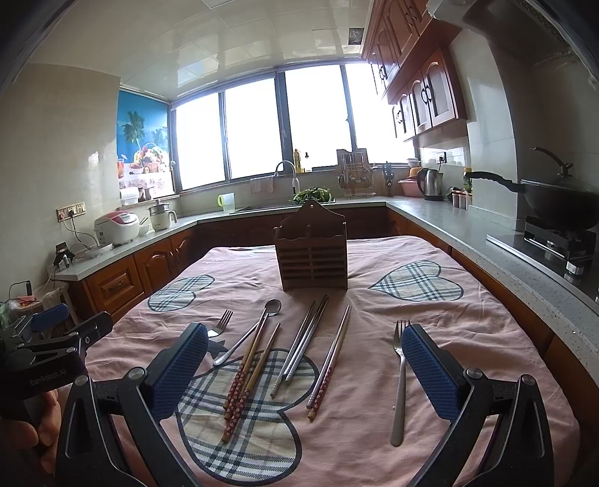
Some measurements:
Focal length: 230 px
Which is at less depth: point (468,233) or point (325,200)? Point (468,233)
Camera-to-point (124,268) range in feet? 3.1 ft
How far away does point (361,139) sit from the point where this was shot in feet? 6.5 ft
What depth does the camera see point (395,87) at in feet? 4.2 ft
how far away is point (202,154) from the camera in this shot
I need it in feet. 7.3 ft
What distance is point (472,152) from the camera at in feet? 2.5 ft
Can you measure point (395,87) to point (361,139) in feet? 2.4 ft
